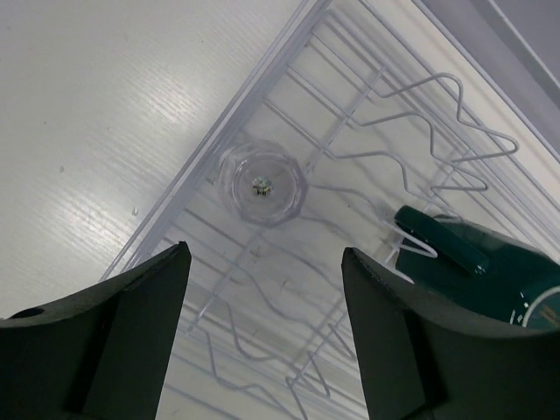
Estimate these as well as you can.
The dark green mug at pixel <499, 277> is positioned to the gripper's right.
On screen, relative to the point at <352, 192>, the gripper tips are lower.
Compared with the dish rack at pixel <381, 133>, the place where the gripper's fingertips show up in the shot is lower.
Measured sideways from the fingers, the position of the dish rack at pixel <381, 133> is 96 mm to the right.
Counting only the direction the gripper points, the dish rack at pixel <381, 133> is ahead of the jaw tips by 168 mm.
